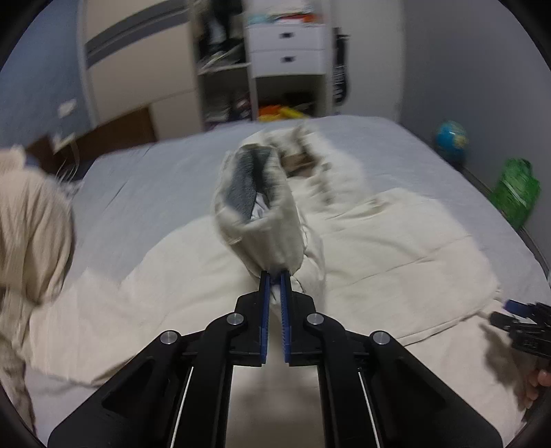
Q1. How far back from the lens is the spot at (x=363, y=179) in millimetres?
A1. 354

Q2. For the spot at (x=394, y=64) and the spot at (x=100, y=222), which is farther from the camera?
A2. spot at (x=394, y=64)

Q3. What's the z-distance of the spot at (x=179, y=153) from the camera in millimetres?
A3. 683

Q4. Estimate how far from the lens the spot at (x=416, y=154) is. In millimetres, please.
A4. 552

Q5. Work out how far the spot at (x=337, y=217) is from the camera's viewpoint. In millimetres, please.
A5. 318

Q6. Let me know the depth of the spot at (x=360, y=105). In millimetres, please.
A6. 1725

Q7. If you stretched a string from the spot at (x=337, y=217) straight to the spot at (x=360, y=105), how long would it be in millimetres?
A7. 1987

